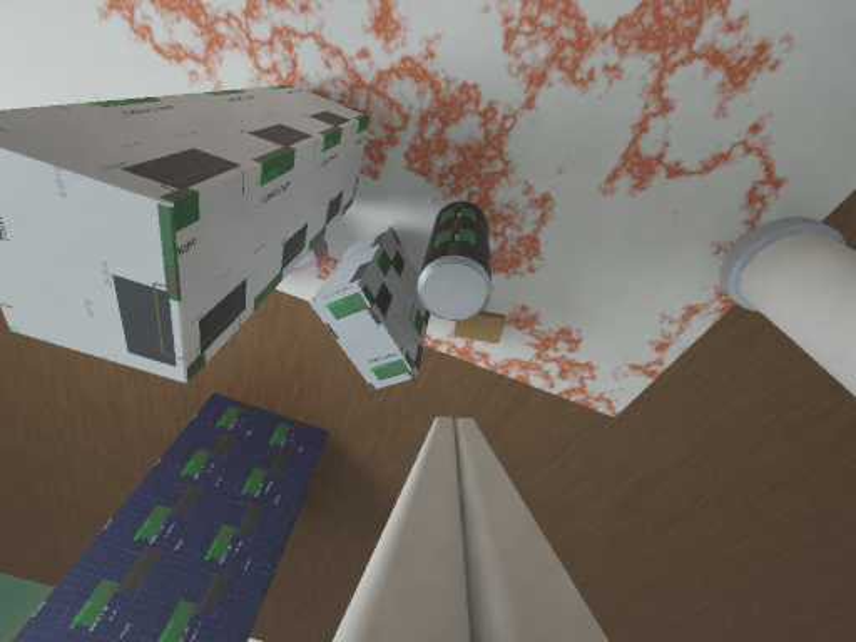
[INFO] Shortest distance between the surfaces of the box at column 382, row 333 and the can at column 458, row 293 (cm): 4
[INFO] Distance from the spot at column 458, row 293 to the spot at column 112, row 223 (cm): 19
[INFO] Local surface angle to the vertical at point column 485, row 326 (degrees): 90
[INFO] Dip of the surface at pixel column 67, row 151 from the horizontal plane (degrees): 90
